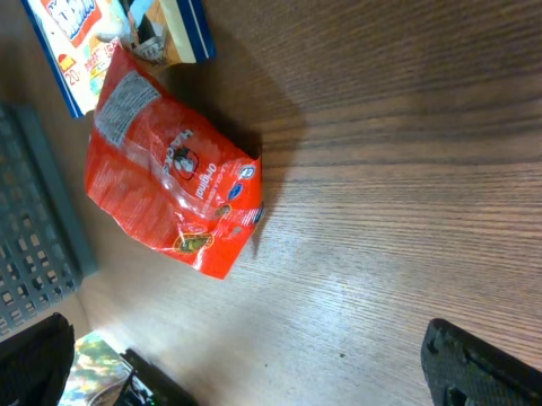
<question>Estimate the orange pack's real width, not how big it looks in the image. In centimetres, please. Format: JSON</question>
<answer>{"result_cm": 12.7}</answer>
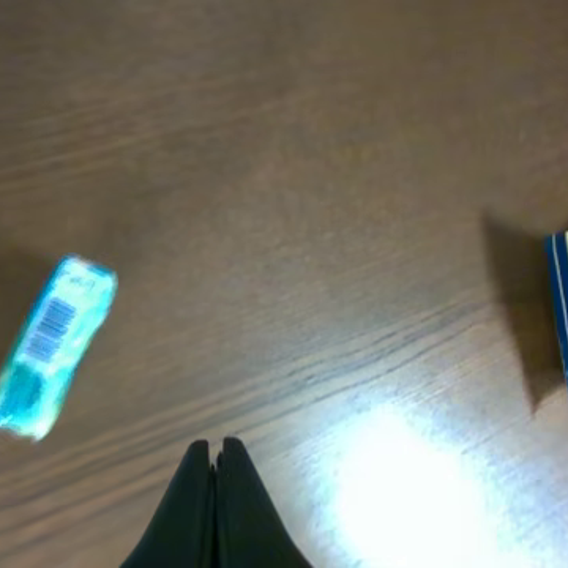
<question>Estimate the green packet's real width, not how big it looks in the image. In centimetres, please. Format: JSON</question>
<answer>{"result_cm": 2.7}</answer>
